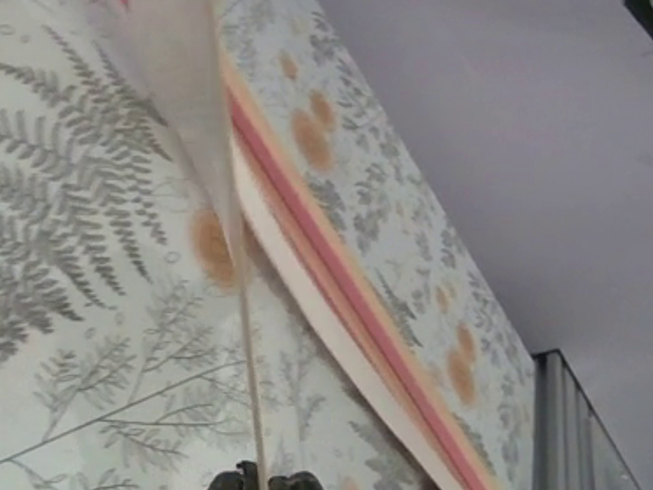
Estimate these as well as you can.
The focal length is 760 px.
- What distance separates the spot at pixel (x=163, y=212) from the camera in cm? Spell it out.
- Thirty-two centimetres.
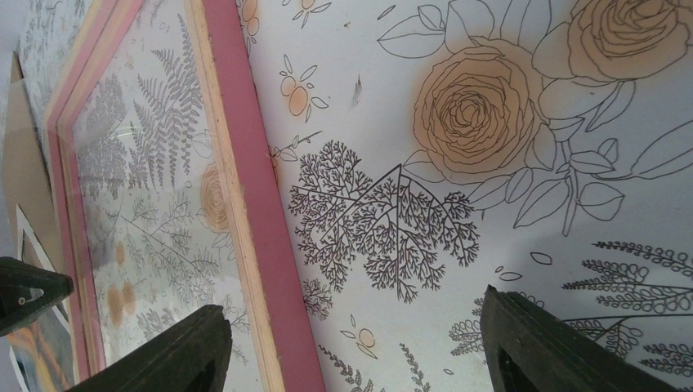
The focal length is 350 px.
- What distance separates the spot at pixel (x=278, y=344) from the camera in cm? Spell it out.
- Fourteen centimetres.
